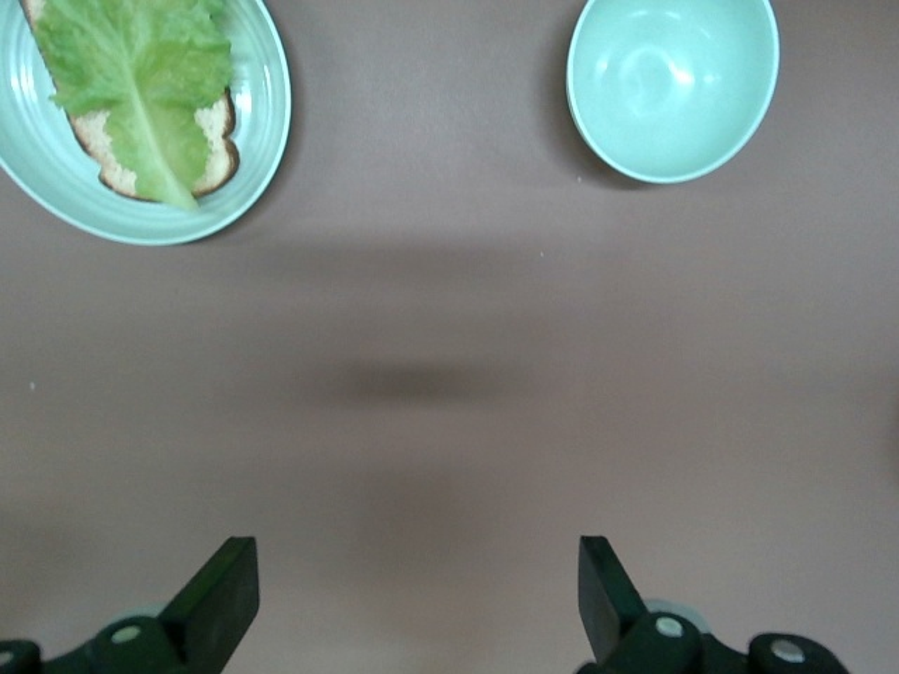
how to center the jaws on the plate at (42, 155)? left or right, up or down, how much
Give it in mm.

Left: 263 mm / up: 170 mm

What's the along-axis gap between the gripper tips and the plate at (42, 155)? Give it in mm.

Roughly 210 mm

